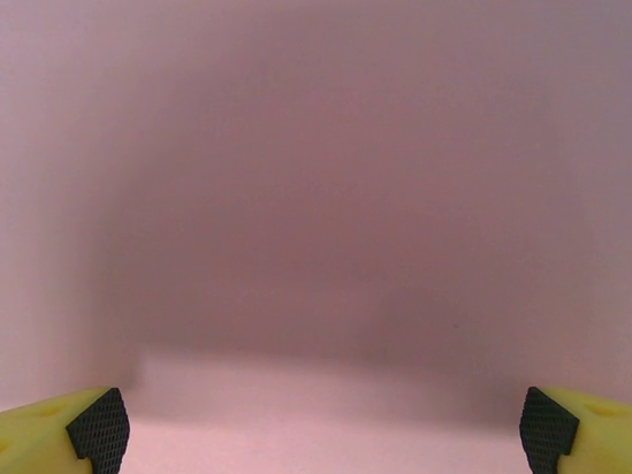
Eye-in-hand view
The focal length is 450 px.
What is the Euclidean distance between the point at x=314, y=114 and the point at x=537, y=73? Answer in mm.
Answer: The point at x=537, y=73 lies at a distance from the point at x=314, y=114 of about 46 millimetres.
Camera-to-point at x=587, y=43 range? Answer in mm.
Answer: The point at x=587, y=43 has a depth from the camera of 89 millimetres.
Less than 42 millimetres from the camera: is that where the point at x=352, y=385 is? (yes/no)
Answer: No.
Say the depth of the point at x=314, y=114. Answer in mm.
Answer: Relative to the camera, the point at x=314, y=114 sits at a depth of 94 millimetres.
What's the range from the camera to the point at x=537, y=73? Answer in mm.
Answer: The point at x=537, y=73 appears at a camera distance of 90 millimetres.
